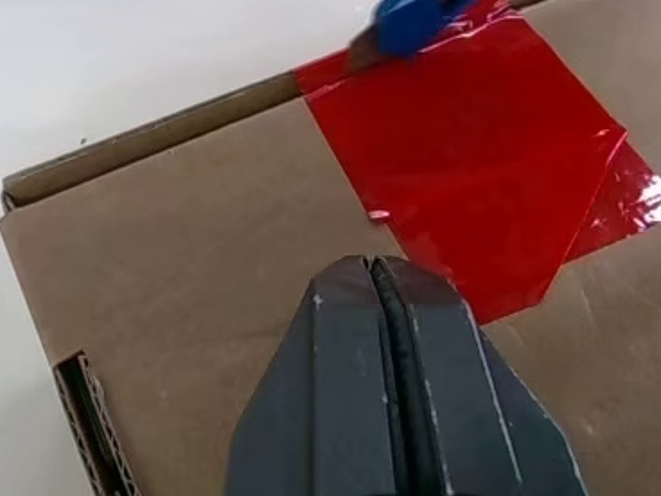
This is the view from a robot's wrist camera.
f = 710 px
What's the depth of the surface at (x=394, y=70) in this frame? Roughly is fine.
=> 13 centimetres
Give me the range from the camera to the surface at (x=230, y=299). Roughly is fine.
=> 11 centimetres
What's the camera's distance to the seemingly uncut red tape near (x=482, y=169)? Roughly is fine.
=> 12 centimetres
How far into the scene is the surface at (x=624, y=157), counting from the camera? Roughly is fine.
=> 13 centimetres
